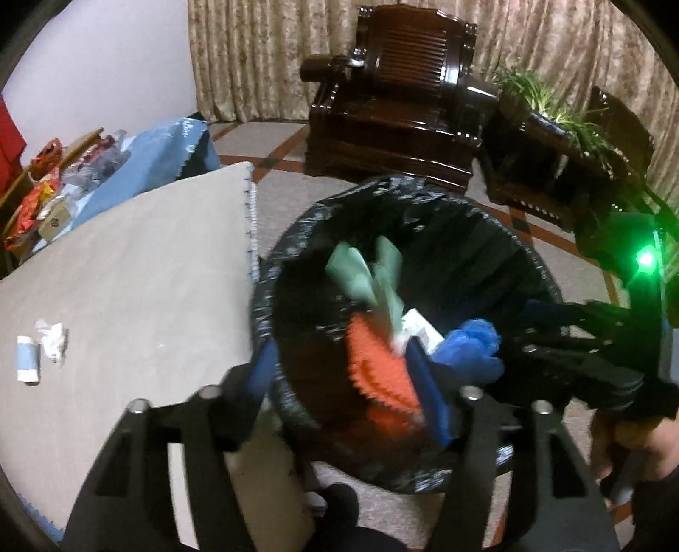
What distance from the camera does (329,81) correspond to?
93.5 cm

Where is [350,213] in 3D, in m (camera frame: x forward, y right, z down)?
(0.307, 0.011, -0.078)

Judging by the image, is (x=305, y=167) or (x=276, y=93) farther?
(x=276, y=93)

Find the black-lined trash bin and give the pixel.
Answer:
(526,259)

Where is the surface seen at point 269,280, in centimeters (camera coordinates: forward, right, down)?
(24.0, -6.8, 0.2)

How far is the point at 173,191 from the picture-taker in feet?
1.270

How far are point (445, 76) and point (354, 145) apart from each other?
78.2 centimetres

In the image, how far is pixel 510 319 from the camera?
28.1 cm

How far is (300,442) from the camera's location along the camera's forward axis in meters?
0.168

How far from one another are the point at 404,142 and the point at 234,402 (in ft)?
3.766

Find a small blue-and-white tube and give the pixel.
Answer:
(28,359)

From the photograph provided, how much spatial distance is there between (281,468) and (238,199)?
0.375m

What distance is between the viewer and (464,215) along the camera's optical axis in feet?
1.004

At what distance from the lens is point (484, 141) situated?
1.369 m

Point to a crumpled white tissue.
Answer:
(53, 340)

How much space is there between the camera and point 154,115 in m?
1.425

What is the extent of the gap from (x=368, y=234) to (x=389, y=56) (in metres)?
1.504

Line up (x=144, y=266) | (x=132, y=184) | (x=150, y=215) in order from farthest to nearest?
1. (x=132, y=184)
2. (x=150, y=215)
3. (x=144, y=266)

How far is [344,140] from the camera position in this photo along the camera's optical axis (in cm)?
107.7

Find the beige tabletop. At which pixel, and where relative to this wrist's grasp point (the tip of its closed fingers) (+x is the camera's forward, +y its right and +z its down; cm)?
[127,272], offset (14.9, -30.3, -4.4)

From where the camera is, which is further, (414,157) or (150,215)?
(414,157)
